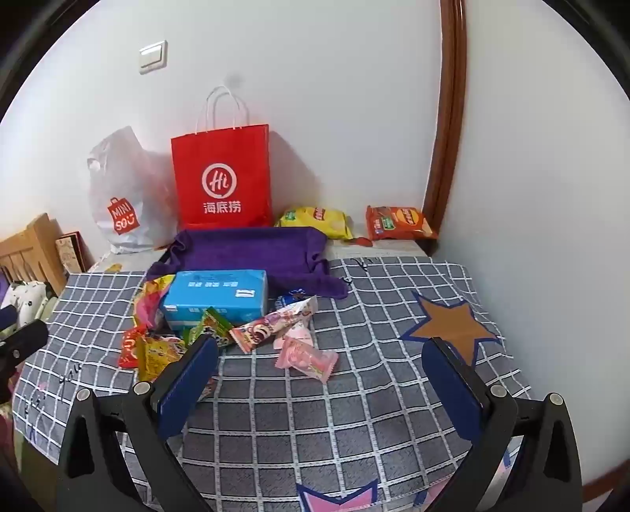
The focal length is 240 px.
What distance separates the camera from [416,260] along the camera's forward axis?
0.521 m

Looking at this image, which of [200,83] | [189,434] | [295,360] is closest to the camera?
[189,434]

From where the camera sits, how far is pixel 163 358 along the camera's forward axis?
0.722 ft

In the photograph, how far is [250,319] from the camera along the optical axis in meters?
0.318

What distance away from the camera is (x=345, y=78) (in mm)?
463

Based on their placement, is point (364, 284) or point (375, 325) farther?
point (364, 284)

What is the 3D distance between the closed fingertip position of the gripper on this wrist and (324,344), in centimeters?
20.9

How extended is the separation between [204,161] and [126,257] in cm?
32.7

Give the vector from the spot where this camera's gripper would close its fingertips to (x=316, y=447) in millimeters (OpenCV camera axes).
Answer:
(-5, 151, 76)

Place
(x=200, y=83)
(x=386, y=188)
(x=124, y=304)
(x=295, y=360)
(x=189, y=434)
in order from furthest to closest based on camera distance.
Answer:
(x=386, y=188) > (x=200, y=83) > (x=124, y=304) > (x=295, y=360) > (x=189, y=434)

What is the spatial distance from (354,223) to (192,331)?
53.8 cm

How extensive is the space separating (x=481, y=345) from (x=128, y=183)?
0.770 m

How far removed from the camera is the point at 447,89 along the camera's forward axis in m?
0.453

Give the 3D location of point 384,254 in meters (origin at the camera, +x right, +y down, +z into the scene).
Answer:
(0.148, -0.032, 0.552)

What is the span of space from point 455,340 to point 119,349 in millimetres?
524

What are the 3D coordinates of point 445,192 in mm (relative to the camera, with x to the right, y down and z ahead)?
(364, -222, 613)

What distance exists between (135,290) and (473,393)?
524mm

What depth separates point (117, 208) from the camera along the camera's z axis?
436 millimetres

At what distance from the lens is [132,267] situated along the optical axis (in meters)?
0.454

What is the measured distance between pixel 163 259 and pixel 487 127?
790 millimetres

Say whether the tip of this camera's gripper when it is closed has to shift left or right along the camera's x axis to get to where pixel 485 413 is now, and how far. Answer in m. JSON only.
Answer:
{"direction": "right", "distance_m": 0.050}

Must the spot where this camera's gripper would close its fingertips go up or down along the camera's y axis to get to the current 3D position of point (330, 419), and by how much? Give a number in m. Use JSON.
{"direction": "down", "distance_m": 0.130}

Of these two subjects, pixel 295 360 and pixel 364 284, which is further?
pixel 364 284

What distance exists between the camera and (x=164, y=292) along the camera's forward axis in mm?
312

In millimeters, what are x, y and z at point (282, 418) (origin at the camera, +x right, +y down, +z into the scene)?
(-41, 165, 229)

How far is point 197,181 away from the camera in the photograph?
0.486 metres

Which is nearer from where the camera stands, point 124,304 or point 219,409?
point 219,409
